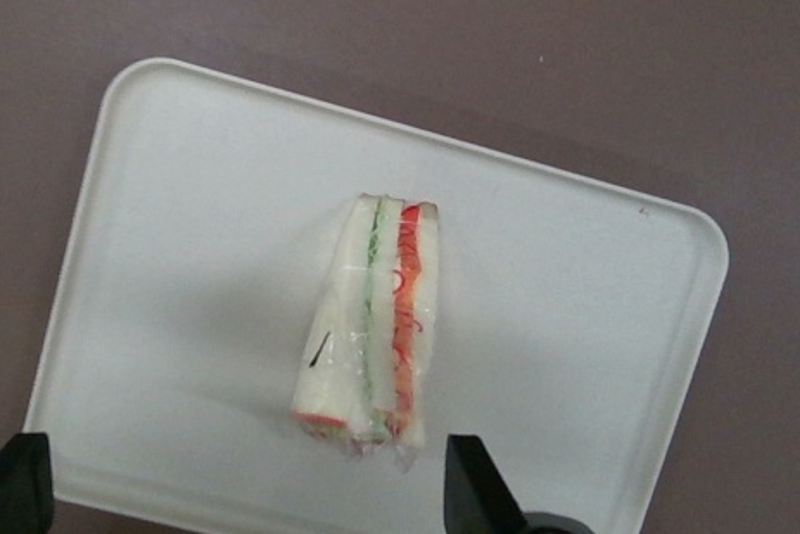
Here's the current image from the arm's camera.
### In this wrist-cam shot, is the tray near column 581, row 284 right of the fingers? Format: JSON
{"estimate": true}

### How much more forward travel do the fingers need to be level with the tray, in cm? Format: JSON
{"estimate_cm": 23.7}

